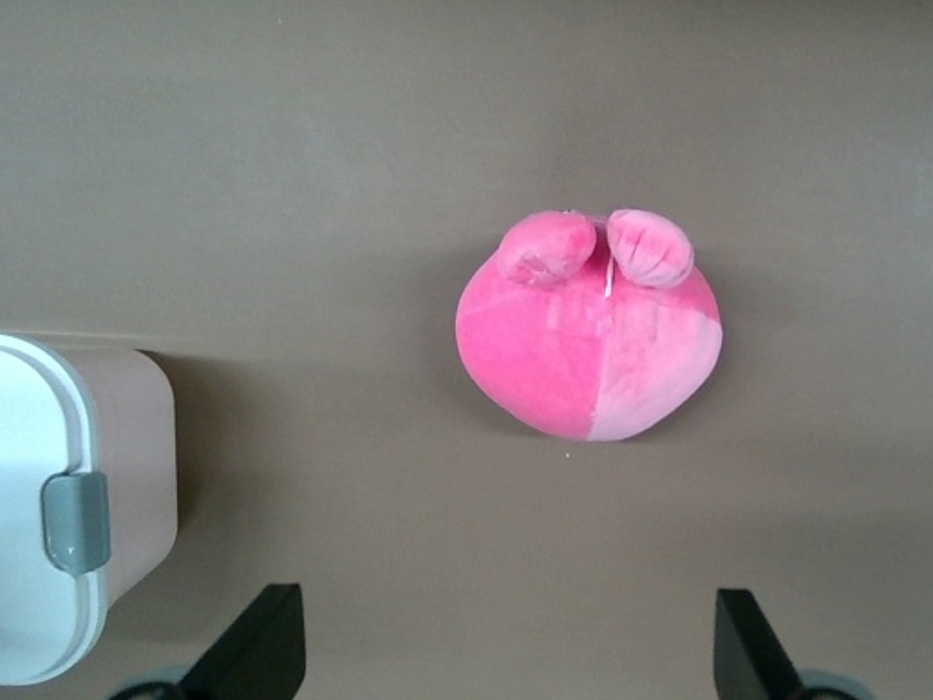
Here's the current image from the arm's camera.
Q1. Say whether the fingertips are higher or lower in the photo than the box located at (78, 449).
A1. Lower

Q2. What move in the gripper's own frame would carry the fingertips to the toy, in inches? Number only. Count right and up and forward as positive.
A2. (1.2, 1.6, 11.2)

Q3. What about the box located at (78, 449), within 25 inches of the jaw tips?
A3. Yes

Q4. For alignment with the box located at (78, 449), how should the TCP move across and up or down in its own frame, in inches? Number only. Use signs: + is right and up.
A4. (-11.9, -1.5)

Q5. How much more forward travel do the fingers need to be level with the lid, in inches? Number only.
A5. 11.2

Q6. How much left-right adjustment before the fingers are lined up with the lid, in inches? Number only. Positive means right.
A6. -12.8

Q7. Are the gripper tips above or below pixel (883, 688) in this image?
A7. Above

